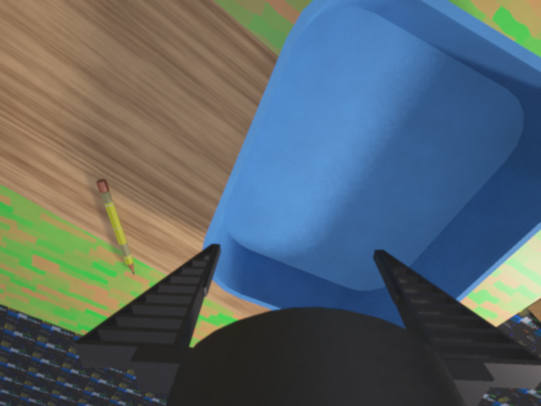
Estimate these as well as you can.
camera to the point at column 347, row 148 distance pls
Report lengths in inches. 9.0 inches.
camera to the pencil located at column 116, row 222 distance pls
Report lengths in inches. 10.6 inches.
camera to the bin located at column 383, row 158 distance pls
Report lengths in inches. 9.1 inches.
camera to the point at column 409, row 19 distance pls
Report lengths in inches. 6.5 inches.
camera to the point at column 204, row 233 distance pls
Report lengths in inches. 10.9 inches.
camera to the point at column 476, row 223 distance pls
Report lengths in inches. 9.0 inches.
